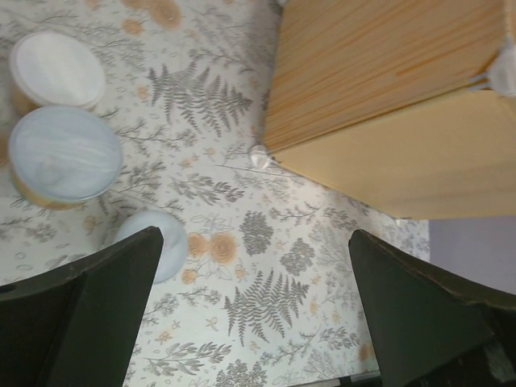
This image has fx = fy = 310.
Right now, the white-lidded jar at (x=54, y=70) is 8.7 inches from the gripper tips.
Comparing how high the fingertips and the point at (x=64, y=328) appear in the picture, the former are higher.
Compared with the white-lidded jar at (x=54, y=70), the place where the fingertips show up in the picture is lower.
